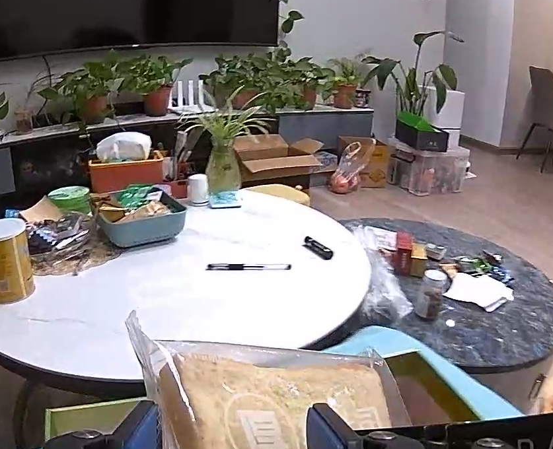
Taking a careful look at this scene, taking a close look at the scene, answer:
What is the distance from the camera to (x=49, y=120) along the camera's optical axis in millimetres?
2085

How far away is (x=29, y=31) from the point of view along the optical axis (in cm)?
192.4

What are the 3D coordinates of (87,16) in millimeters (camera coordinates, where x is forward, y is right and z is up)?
(2045, -840, 998)

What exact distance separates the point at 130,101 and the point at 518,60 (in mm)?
3335

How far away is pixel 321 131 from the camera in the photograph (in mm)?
2721

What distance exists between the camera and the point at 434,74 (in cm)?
292.6

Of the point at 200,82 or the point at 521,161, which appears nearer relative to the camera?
the point at 200,82

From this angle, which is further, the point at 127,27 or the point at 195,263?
the point at 127,27

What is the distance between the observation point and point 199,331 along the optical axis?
2.149 ft

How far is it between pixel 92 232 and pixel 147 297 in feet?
0.85

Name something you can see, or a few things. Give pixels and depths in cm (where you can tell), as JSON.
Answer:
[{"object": "green box", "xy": [427, 384], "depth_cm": 34.9}, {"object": "wrapped toast slice", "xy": [276, 437]}]

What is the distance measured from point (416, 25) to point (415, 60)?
30.9 centimetres

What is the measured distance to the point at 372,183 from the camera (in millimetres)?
2765

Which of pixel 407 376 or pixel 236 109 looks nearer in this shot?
pixel 407 376

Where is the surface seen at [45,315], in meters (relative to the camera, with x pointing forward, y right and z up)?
(0.667, -0.341, -0.128)

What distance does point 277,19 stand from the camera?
2.58 metres

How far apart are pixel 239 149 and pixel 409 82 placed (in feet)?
4.21

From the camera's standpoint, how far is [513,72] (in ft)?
12.59
